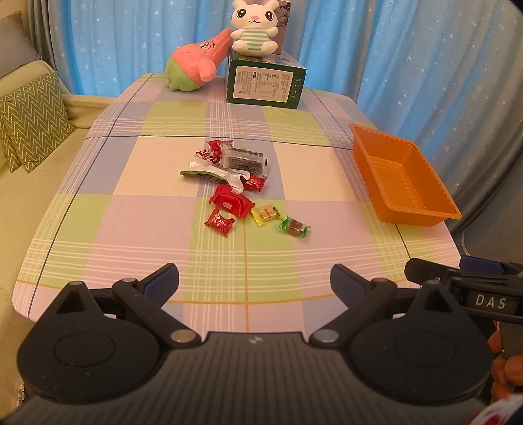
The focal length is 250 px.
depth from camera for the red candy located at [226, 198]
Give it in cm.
36.9 centimeters.
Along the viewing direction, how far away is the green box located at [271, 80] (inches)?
23.4 inches.
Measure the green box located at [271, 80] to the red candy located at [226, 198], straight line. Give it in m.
0.406 meters.
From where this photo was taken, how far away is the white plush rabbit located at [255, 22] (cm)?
50.5 centimeters.
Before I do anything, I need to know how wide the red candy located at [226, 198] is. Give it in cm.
3.1 centimeters.
